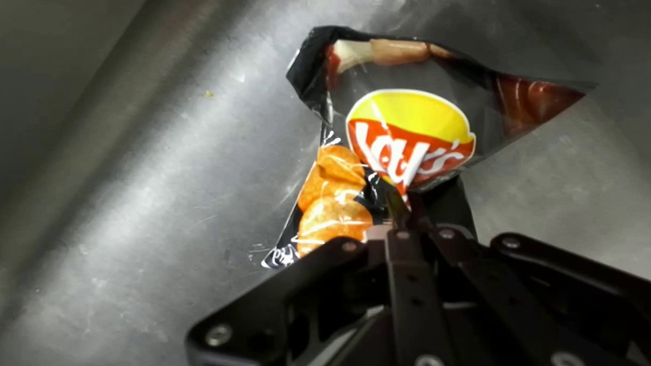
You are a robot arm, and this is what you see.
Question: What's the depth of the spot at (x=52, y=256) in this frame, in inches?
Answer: Looks like 10.2 inches.

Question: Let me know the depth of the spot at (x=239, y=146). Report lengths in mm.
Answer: Somewhere near 229 millimetres.

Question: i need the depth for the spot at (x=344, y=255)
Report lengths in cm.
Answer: Roughly 11.4 centimetres from the viewpoint.

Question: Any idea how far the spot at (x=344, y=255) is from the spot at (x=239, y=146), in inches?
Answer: Just about 5.3 inches.

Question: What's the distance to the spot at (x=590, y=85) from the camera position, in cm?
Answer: Roughly 20.8 centimetres.

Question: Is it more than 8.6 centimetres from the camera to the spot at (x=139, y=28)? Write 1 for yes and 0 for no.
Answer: 1

